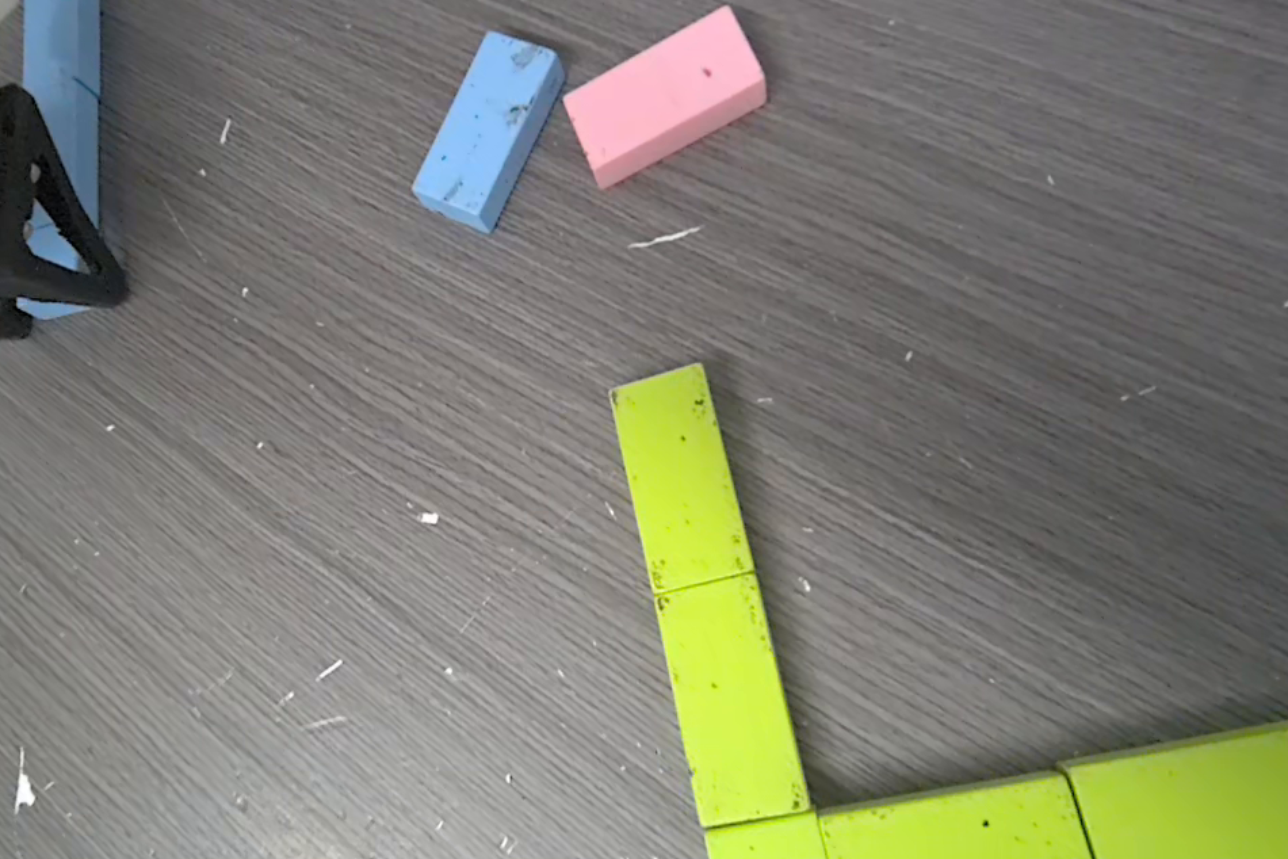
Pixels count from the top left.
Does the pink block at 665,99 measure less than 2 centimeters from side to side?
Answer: nope
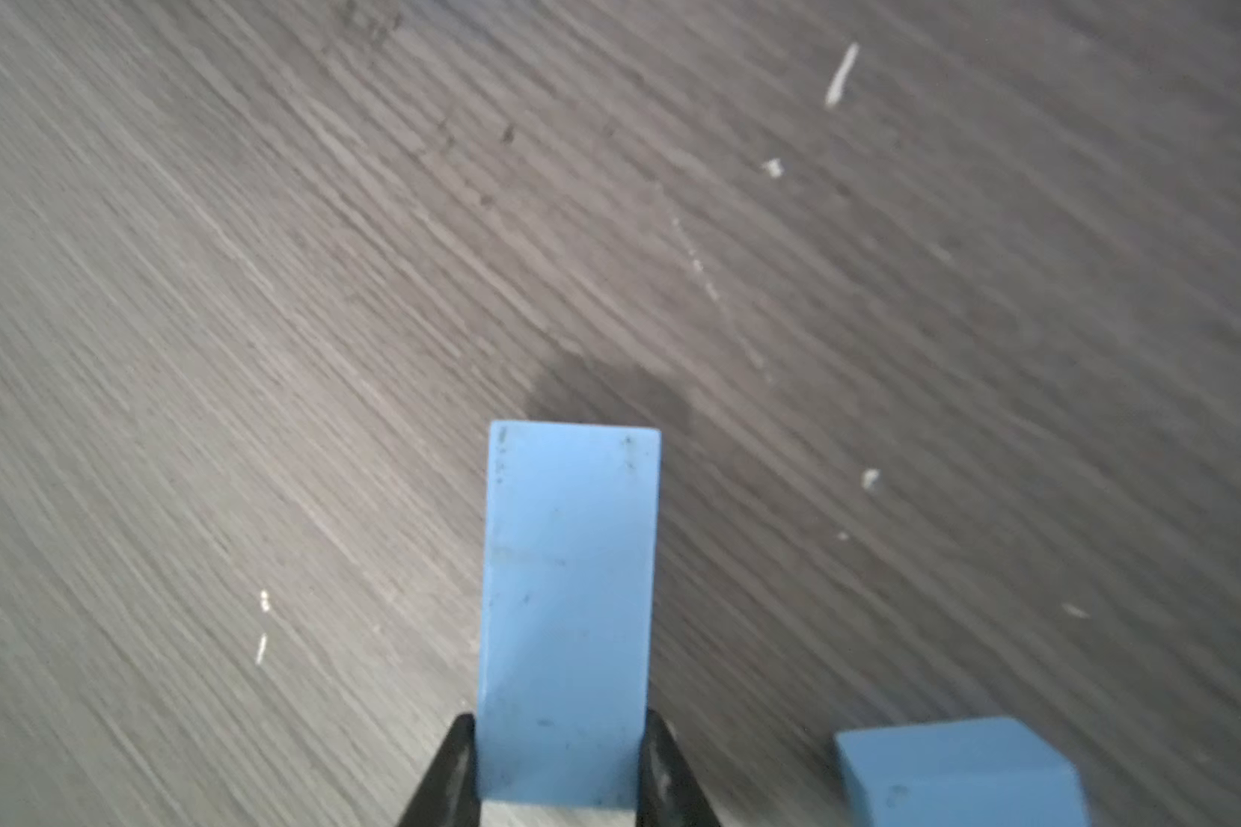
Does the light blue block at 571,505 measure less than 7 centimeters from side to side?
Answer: yep
